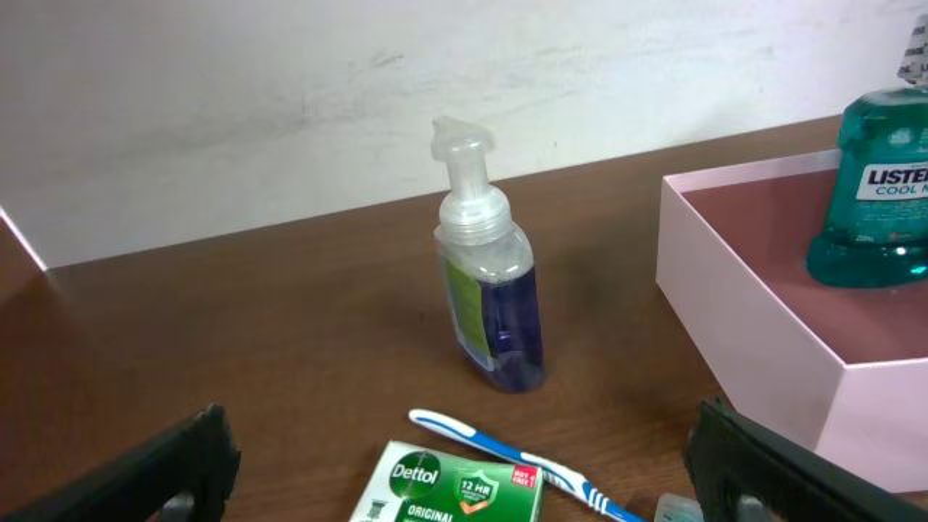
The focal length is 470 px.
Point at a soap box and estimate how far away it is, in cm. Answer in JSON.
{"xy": [429, 486], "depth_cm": 23.5}
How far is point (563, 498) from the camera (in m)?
0.248
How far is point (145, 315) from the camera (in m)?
0.495
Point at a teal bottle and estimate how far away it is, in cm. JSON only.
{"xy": [867, 251], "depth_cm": 32.2}
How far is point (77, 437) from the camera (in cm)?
35.7
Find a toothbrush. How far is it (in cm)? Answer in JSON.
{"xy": [432, 421], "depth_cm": 29.6}
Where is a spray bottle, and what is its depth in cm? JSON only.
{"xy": [485, 248], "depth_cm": 26.0}
